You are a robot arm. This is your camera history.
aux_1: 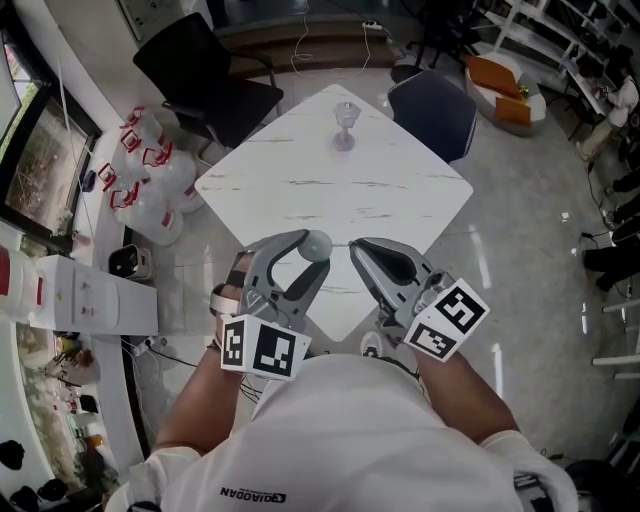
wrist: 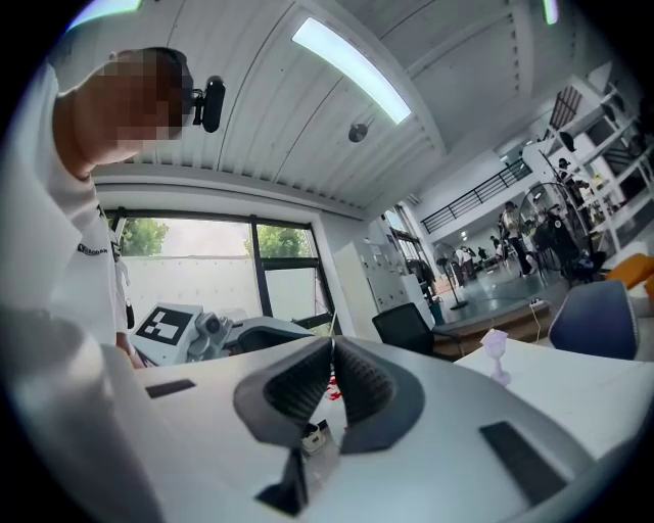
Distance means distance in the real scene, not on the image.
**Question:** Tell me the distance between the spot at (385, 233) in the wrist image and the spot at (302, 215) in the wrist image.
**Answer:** Roughly 2.15 m.

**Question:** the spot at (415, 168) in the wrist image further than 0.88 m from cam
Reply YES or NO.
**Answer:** YES.

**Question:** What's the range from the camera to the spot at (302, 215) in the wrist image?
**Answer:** Roughly 2.30 m.

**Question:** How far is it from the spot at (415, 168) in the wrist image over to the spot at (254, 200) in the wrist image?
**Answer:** Roughly 2.50 m.

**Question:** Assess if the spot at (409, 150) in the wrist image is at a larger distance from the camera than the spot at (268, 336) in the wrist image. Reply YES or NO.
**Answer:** YES.

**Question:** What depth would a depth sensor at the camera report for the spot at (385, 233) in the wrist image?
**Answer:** Roughly 3.61 m.

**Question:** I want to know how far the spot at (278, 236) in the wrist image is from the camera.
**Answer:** Roughly 2.16 m.

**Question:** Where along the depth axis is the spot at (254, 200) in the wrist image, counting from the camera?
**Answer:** Roughly 1.71 m.

